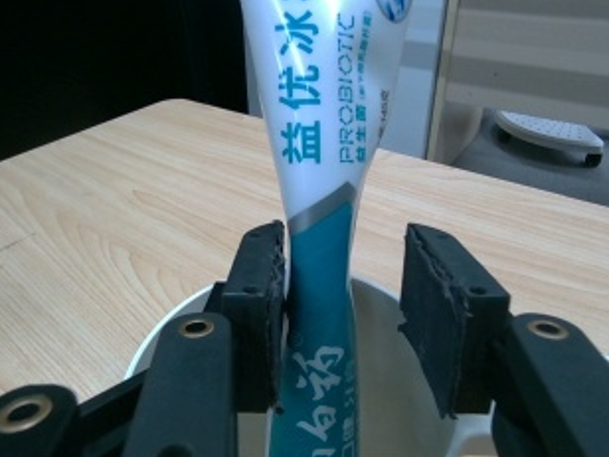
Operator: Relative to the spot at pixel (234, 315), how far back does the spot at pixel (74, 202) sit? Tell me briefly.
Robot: Just about 27.9 centimetres.
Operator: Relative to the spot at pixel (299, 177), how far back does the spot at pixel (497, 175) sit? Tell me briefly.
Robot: Just about 150.1 centimetres.
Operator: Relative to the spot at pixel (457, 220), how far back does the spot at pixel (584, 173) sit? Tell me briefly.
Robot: Just about 126.2 centimetres.
